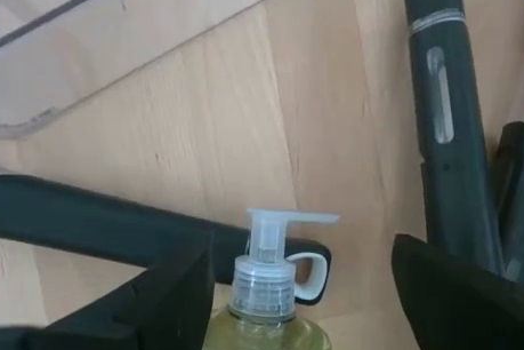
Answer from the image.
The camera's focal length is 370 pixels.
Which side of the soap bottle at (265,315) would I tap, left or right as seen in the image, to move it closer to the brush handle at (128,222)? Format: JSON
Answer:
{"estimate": "right"}
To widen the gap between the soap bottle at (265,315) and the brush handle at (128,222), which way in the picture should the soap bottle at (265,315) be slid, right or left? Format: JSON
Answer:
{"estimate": "right"}
